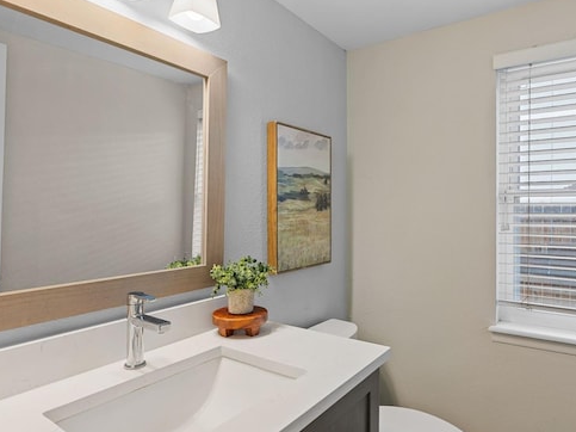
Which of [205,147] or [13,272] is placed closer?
[13,272]

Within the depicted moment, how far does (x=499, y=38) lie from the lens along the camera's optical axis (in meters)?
1.72

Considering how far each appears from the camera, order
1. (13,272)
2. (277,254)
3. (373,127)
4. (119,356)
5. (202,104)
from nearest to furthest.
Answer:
(13,272), (119,356), (202,104), (277,254), (373,127)

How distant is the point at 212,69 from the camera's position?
4.47 ft

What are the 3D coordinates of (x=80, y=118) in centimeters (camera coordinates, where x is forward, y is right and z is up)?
(104, -53, 25)

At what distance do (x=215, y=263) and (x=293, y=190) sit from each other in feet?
1.77

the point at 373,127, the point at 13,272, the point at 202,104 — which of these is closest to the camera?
the point at 13,272

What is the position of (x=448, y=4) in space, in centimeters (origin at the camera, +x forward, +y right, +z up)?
(167, 72, 94)

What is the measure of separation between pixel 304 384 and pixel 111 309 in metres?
0.58

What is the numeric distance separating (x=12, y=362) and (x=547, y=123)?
205 cm

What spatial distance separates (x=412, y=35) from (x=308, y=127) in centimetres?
75

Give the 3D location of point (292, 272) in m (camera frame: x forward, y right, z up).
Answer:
(1.76, 0.03, -0.26)

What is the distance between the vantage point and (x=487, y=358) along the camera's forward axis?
5.70 feet

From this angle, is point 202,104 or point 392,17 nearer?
point 202,104

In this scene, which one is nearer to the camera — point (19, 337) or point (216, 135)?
point (19, 337)

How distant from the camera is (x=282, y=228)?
1.67m

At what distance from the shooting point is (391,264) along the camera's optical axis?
80.3 inches

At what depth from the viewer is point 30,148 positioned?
95cm

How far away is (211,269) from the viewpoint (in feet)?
4.46

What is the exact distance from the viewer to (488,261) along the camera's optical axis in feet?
5.71

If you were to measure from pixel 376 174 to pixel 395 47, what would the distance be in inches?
26.9

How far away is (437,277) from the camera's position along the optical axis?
1887mm

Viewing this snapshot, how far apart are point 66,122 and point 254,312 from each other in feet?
2.55
